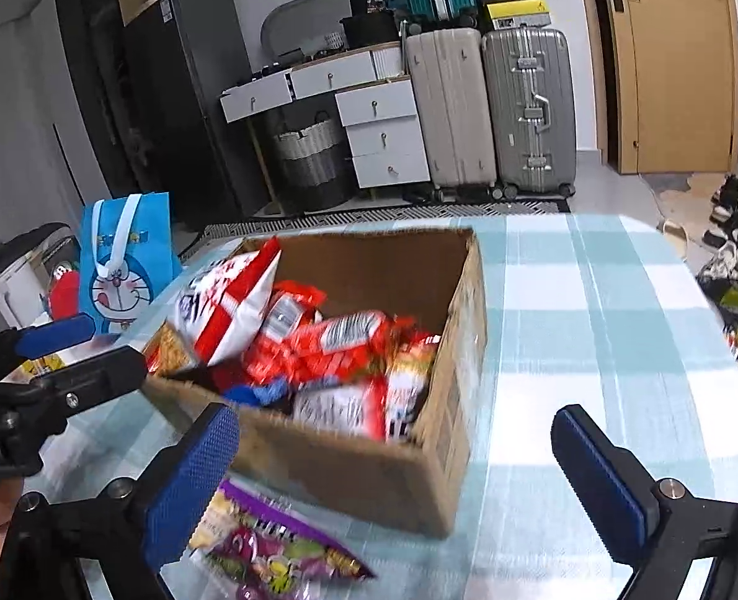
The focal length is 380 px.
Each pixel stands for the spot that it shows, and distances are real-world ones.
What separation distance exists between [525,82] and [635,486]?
6.088 feet

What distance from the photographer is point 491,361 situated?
319 mm

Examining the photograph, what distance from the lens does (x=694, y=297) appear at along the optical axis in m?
0.297

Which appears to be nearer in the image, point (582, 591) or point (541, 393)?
point (582, 591)

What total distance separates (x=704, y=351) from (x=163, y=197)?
83.4cm

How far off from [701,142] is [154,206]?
3.054 metres

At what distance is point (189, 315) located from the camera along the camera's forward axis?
22.5 centimetres

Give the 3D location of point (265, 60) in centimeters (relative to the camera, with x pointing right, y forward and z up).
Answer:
(-82.7, 244.1, 183.5)

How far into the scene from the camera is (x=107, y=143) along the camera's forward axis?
8.866 feet

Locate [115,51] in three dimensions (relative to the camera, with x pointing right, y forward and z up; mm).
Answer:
(-2161, 2124, 2042)

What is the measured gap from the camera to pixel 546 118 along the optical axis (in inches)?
59.81

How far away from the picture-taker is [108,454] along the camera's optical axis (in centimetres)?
32.5

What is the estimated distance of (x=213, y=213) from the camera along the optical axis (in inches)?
106.79

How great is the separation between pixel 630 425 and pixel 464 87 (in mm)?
1746

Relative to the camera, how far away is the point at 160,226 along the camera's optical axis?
0.639 meters

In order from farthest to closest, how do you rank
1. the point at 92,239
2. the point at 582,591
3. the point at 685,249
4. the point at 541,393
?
the point at 685,249 > the point at 92,239 > the point at 541,393 > the point at 582,591

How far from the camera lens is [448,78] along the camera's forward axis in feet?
5.100

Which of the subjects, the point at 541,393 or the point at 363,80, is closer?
the point at 541,393

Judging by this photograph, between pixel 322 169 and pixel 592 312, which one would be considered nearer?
pixel 592 312

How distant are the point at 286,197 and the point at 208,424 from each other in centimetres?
253.4

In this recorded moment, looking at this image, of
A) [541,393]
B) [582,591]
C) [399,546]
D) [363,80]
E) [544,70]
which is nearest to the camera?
[582,591]

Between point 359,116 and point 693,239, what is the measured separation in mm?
1752

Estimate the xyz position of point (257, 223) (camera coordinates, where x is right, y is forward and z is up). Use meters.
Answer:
(-0.749, 2.430, 0.509)
